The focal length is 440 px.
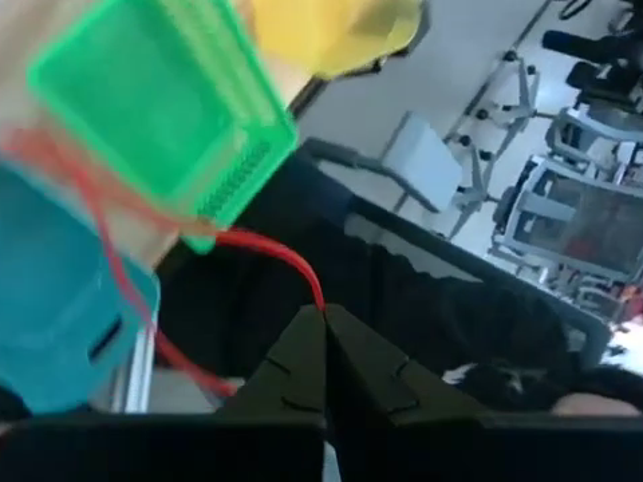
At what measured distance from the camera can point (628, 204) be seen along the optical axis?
210.8cm

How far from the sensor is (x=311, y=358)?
7.6cm

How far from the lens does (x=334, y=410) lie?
8.9 cm

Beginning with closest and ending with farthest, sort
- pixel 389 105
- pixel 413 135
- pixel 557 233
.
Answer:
pixel 413 135 < pixel 389 105 < pixel 557 233

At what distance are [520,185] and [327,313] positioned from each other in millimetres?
2553

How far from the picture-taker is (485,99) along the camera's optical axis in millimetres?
2830

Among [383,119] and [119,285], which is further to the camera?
[383,119]

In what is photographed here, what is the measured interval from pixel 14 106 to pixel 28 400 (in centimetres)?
17.2

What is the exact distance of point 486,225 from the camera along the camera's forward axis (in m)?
2.711

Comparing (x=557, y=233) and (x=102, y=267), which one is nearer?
(x=102, y=267)

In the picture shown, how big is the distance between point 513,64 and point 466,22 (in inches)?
29.29

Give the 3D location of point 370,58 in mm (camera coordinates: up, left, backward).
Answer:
(141, -37, -339)

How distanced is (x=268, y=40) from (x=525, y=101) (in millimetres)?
3021

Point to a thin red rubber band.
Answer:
(121, 273)

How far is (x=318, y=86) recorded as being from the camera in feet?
1.309

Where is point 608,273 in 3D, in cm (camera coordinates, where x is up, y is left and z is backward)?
(-15.3, -132.8, -212.1)

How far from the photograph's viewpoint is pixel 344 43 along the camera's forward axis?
0.385 meters

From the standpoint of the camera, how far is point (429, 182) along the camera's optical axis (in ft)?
2.467
